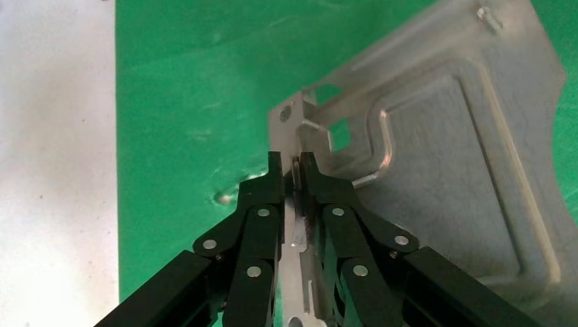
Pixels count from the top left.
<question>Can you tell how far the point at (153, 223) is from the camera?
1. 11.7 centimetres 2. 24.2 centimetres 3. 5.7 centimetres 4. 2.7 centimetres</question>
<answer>2. 24.2 centimetres</answer>
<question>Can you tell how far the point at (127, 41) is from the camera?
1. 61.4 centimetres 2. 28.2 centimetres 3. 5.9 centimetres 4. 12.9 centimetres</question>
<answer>2. 28.2 centimetres</answer>
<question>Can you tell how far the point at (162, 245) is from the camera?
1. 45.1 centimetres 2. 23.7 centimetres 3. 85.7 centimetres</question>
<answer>2. 23.7 centimetres</answer>
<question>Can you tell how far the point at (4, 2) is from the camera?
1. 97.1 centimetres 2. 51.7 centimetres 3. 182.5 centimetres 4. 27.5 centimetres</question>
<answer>2. 51.7 centimetres</answer>
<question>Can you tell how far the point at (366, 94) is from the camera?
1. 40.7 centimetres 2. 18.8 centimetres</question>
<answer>2. 18.8 centimetres</answer>
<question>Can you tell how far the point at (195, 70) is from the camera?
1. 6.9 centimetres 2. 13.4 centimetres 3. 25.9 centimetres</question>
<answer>3. 25.9 centimetres</answer>
